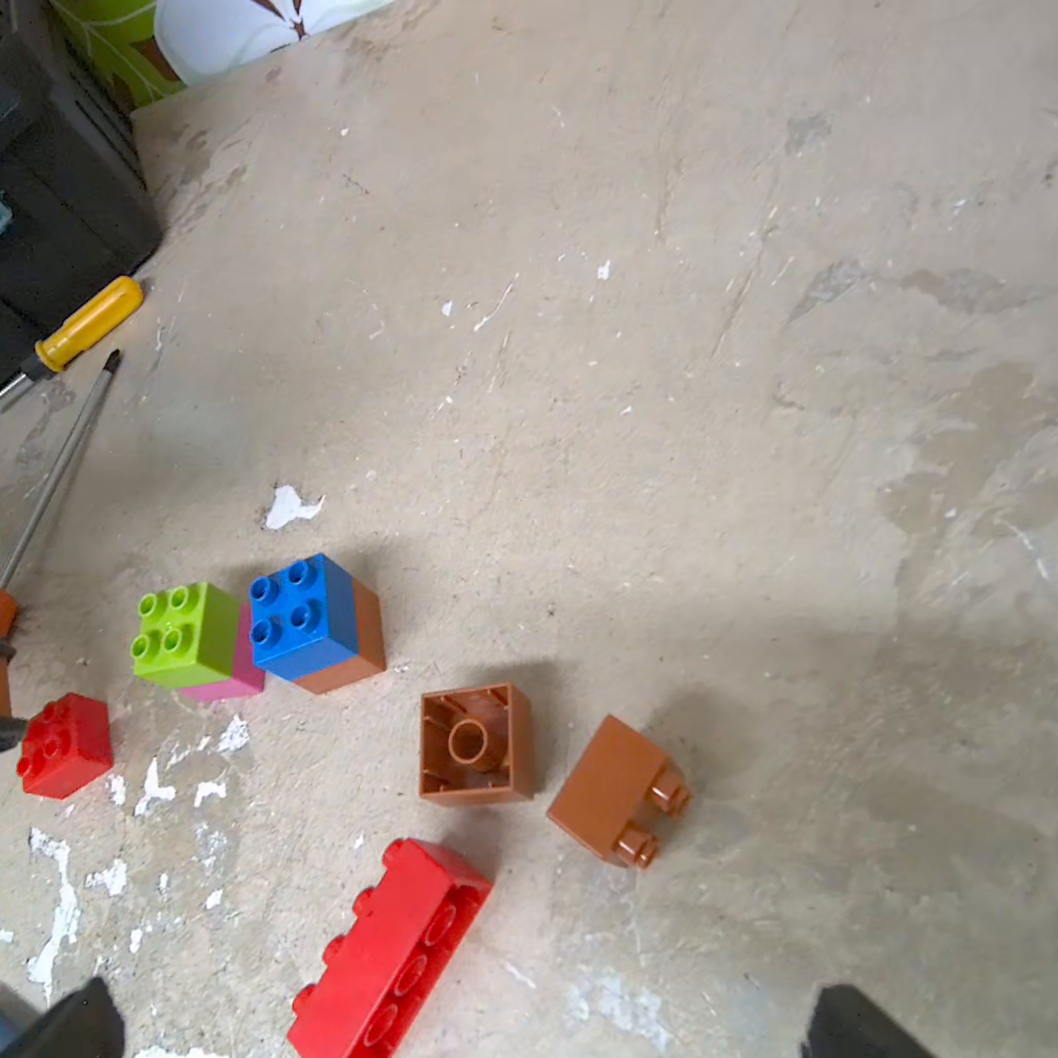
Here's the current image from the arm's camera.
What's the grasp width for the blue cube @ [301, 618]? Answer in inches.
1.4 in
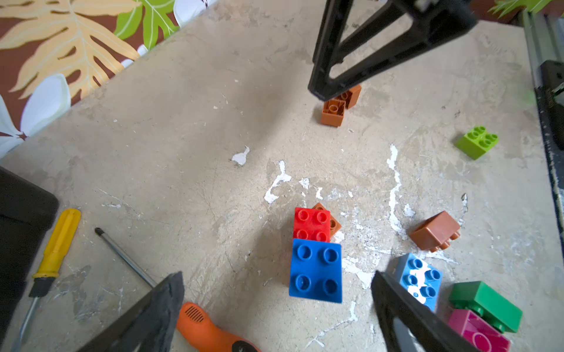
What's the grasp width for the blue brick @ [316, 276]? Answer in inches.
1.2 in
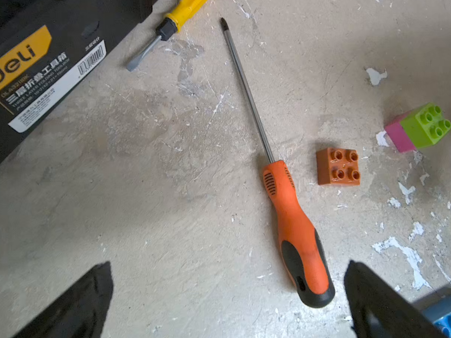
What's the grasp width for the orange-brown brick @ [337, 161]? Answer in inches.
1.5 in
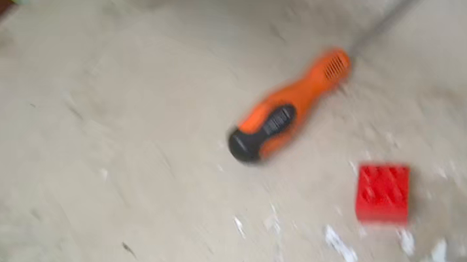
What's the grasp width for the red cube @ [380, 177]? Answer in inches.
1.2 in
